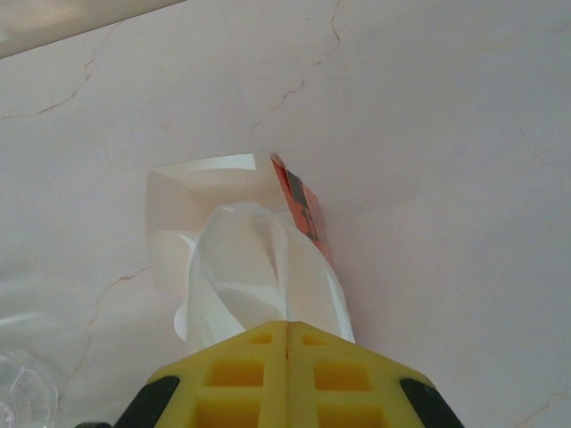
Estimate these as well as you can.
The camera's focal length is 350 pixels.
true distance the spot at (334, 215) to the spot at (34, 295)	24.1 centimetres.
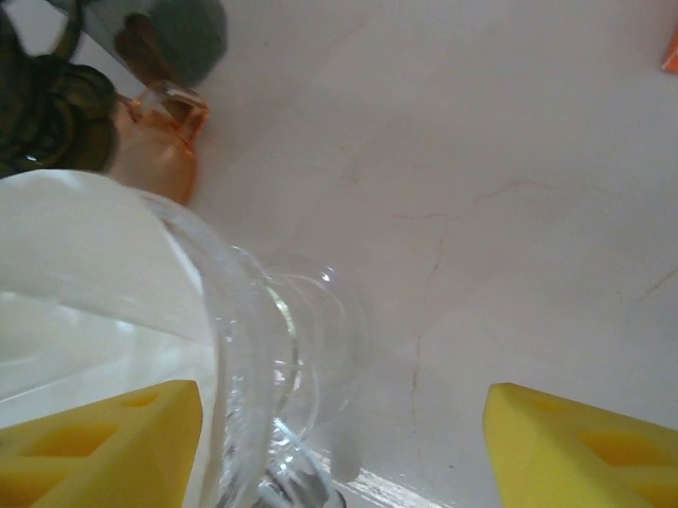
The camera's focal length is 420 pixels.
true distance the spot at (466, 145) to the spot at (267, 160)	14.2 centimetres.
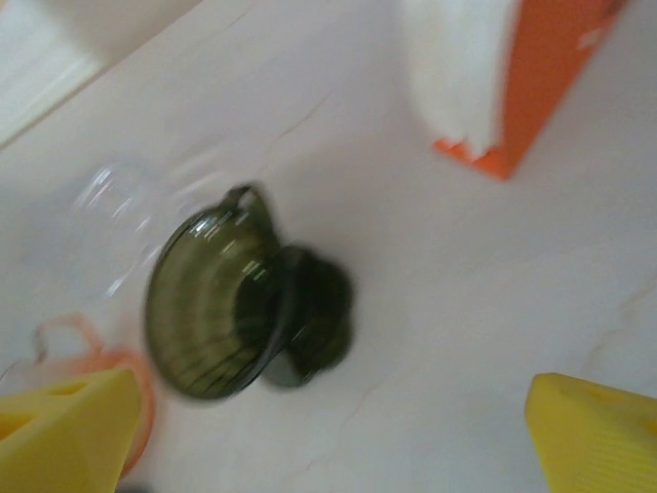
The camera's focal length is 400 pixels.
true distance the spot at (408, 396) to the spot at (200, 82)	36.4 centimetres.
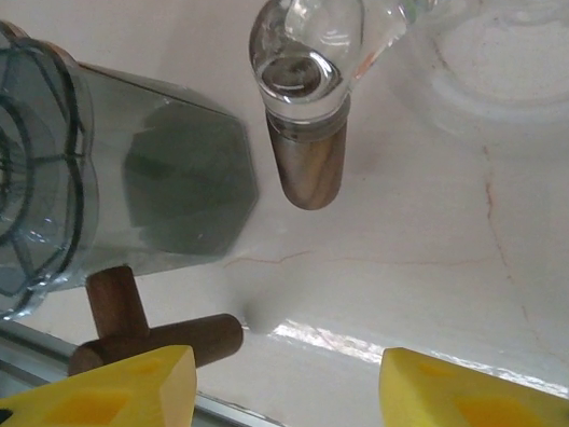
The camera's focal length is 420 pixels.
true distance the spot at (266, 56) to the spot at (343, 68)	1.5 centimetres.
